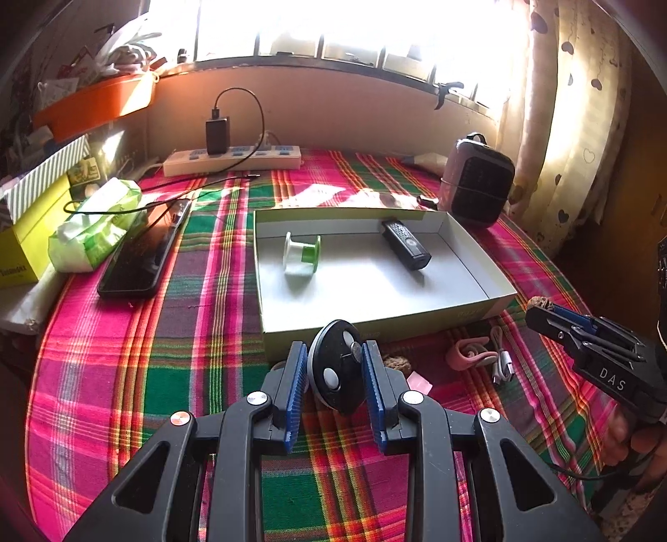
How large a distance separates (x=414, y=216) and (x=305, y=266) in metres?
0.152

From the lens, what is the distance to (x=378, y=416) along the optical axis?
0.246 ft

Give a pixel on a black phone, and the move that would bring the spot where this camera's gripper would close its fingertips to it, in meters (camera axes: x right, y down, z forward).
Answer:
(142, 254), offset (-0.197, -0.064, 0.081)

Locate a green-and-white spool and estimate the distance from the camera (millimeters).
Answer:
(302, 252), 223 millimeters

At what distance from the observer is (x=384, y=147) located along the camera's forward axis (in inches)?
22.17

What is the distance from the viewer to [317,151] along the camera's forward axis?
0.513 m

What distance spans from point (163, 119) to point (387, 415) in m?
0.656

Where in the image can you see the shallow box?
(375, 329)

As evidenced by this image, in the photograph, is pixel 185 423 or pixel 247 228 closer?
pixel 185 423

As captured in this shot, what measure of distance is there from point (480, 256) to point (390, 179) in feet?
0.878

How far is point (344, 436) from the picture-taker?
14.3 cm

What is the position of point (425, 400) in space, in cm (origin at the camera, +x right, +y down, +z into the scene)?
(3.1, 3.9, 7.6)

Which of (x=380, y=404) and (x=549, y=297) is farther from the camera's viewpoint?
(x=549, y=297)

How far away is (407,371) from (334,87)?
570 mm

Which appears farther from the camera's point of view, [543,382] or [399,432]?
[543,382]

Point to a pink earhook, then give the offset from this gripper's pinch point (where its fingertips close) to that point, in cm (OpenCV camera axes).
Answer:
(469, 352), offset (11.0, 2.1, 5.1)

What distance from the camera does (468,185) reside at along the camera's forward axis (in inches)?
12.58

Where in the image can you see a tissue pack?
(96,225)

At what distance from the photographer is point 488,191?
0.321m

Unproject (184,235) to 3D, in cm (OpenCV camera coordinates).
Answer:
(-17.0, -5.5, 25.4)

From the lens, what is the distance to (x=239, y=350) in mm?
174

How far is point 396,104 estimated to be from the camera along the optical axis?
48.6 cm
